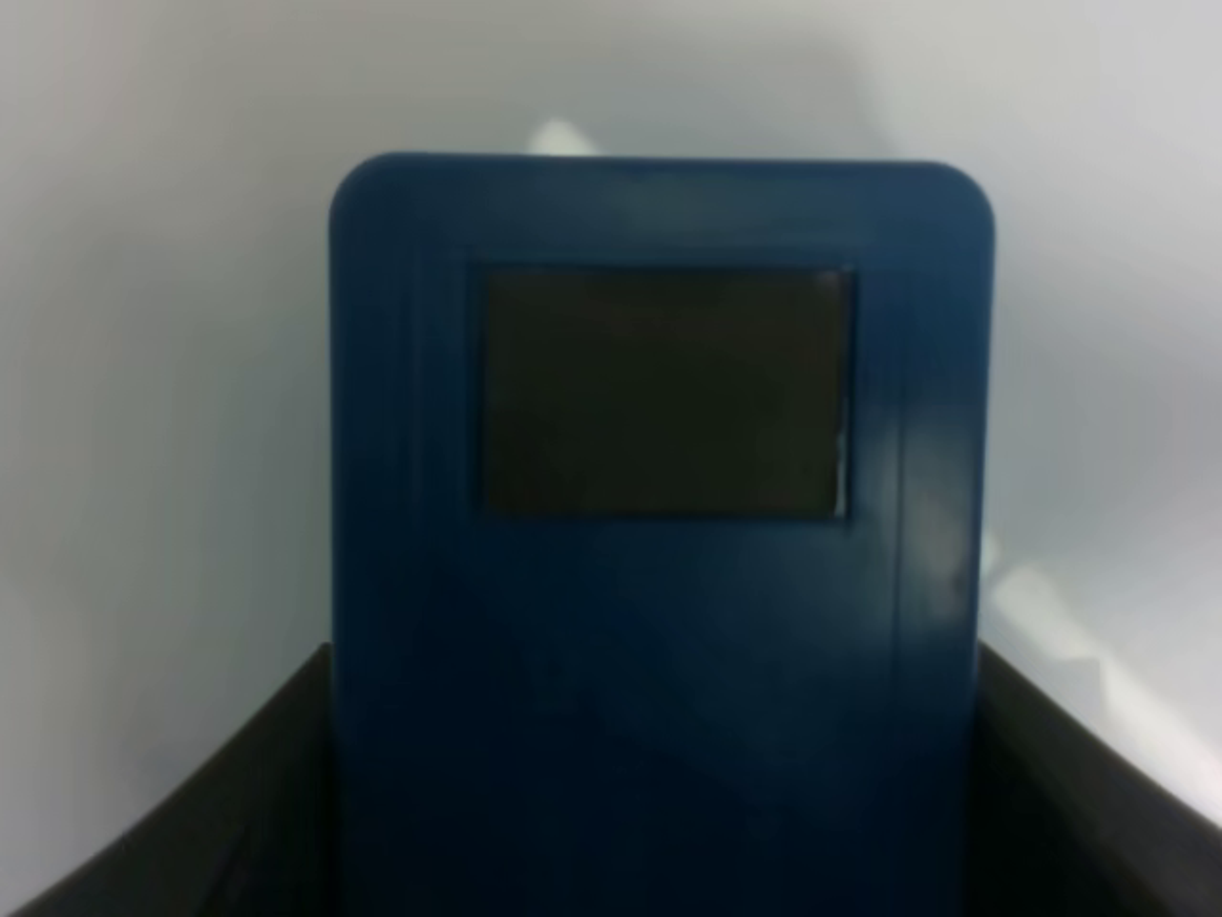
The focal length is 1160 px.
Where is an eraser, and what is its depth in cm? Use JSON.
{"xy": [657, 533], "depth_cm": 9.7}
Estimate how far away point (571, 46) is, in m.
0.148
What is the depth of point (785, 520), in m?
0.097
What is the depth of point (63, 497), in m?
0.150
